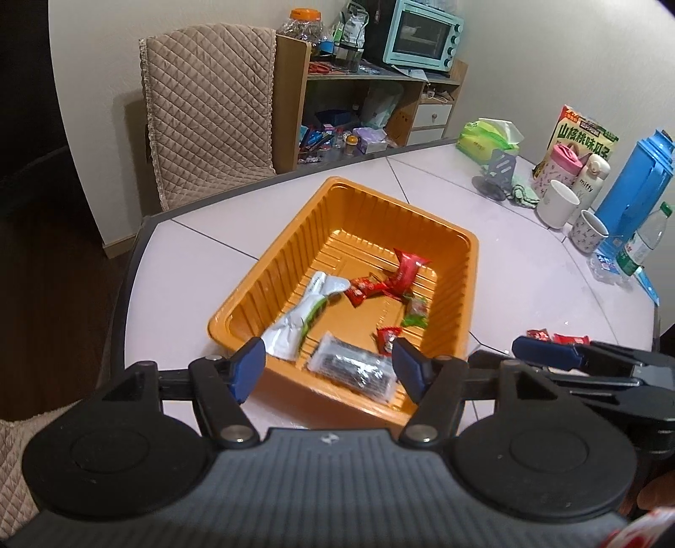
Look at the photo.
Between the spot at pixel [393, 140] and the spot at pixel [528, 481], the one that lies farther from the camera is the spot at pixel [393, 140].
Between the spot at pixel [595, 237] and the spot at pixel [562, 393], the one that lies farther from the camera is the spot at pixel [595, 237].
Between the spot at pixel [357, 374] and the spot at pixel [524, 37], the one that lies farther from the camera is the spot at pixel [524, 37].
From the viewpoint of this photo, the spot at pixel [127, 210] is 115 cm away.
